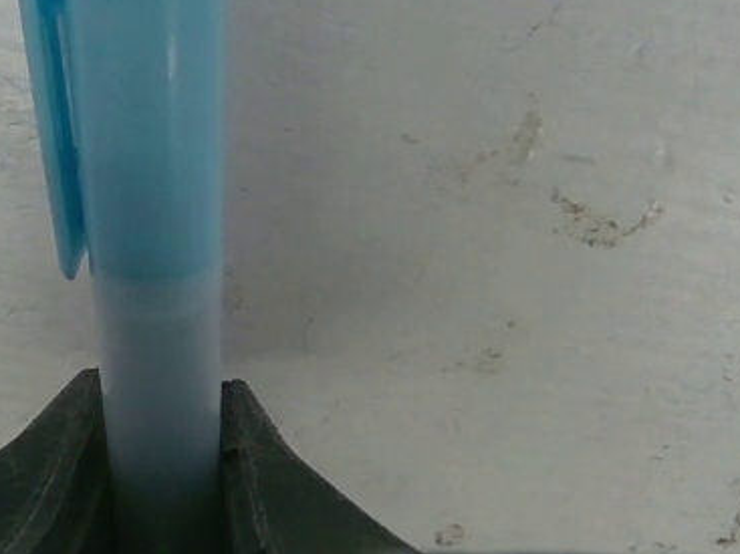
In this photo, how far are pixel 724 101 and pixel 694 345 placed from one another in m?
0.05

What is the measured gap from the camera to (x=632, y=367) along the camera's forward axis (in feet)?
0.57

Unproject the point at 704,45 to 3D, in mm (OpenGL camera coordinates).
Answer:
(49, 35, -143)

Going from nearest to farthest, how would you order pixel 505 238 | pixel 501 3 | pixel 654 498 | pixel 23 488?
1. pixel 23 488
2. pixel 501 3
3. pixel 505 238
4. pixel 654 498

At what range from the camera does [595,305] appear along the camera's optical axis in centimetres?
16.5

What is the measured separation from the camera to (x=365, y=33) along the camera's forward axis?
13.2 cm

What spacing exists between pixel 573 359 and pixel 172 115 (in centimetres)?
10.7

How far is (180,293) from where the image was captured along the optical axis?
3.76 inches

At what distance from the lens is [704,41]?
142 millimetres

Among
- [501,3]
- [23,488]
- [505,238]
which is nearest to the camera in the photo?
[23,488]

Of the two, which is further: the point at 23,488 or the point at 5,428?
the point at 5,428

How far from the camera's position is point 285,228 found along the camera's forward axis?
0.15 meters

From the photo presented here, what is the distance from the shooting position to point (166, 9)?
80mm

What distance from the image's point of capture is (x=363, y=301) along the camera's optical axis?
15.7cm

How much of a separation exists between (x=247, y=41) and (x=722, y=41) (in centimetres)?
7.1

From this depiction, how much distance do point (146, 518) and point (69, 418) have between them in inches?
0.67

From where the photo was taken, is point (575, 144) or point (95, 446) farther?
point (575, 144)

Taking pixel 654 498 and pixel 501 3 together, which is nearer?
pixel 501 3

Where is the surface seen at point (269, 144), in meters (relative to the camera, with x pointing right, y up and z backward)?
(-0.016, 0.021, -0.138)

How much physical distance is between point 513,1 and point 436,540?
114 mm

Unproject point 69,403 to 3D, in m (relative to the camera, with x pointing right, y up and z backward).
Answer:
(-0.042, -0.018, -0.118)

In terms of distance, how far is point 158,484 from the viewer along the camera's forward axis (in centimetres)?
10.6

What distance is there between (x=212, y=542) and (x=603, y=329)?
87 mm
